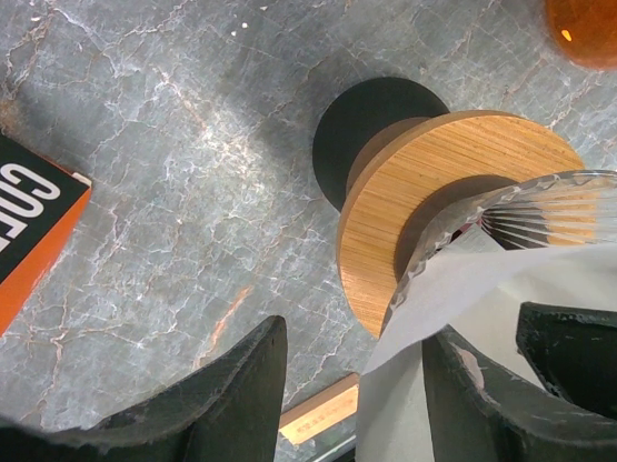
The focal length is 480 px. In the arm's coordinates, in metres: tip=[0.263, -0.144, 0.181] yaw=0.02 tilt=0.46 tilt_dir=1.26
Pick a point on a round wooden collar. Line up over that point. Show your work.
Round wooden collar: pixel (460, 146)
Spot straight below the gripper: (339, 279)
Offset right in the picture ≈ 0.041 m
Offset up in the picture ≈ 0.047 m
Picture right, in the arm's axes = (cos(yaw), sin(yaw)) = (cos(0.02), sin(0.02)) = (1.000, 0.020)
Picture up, in the arm's axes = (-sin(yaw), cos(yaw)) = (-0.020, 1.000)
Move = offset right × picture right + offset up × picture up = 0.041 × (1.000, 0.020) + 0.047 × (-0.020, 1.000) = (0.040, 0.048) m
Goal = tip + move = (0.263, -0.144) + (0.040, 0.048) = (0.303, -0.096) m
Length of the move = √(0.040² + 0.048²) = 0.062 m
Lined up before the move (within 0.02 m)? 0.062 ≥ 0.02, so no
